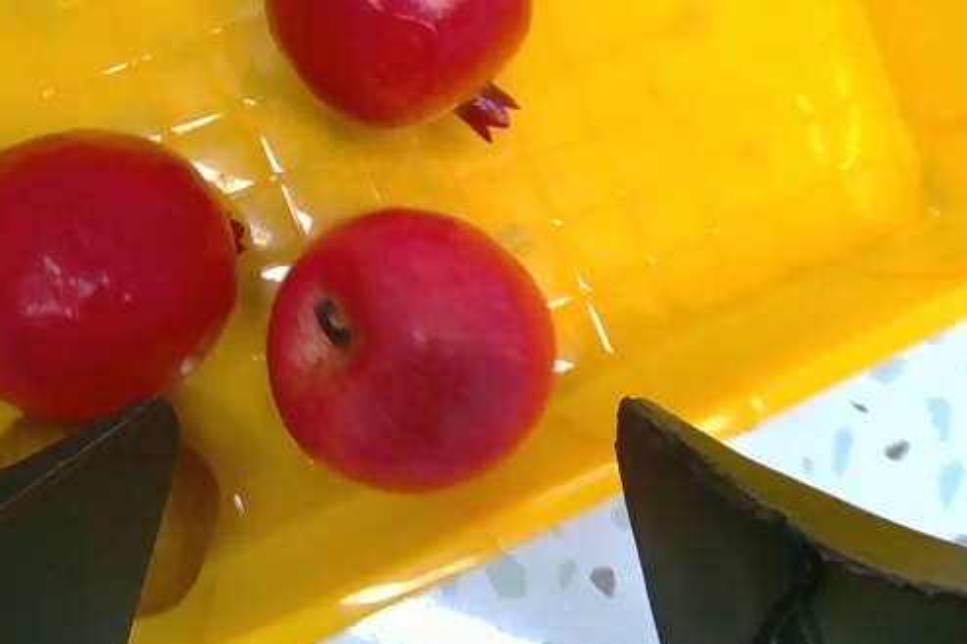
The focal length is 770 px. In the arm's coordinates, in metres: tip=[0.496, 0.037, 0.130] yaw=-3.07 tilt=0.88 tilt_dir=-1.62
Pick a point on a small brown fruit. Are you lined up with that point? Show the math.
Small brown fruit: pixel (183, 515)
Where the gripper would land, going straight down: (377, 393)
Error right in the picture ≈ -0.052 m
Error up in the picture ≈ -0.036 m
Picture right, in the arm's axes = (cos(yaw), sin(yaw)) = (cos(-3.07), sin(-3.07)) = (-0.997, -0.072)
Picture up, in the arm's axes = (-sin(yaw), cos(yaw)) = (0.072, -0.997)
Move = error right * picture right + error up * picture up = -0.052 * (-0.997, -0.072) + (-0.036) * (0.072, -0.997) = (0.049, 0.040) m
New position = tip + move = (0.496, 0.037) + (0.049, 0.040) = (0.545, 0.077) m
Length of the move = sqrt(0.049^2 + 0.040^2) = 0.063 m
Lined up (within 0.02 m)? 0.063 >= 0.02, so no
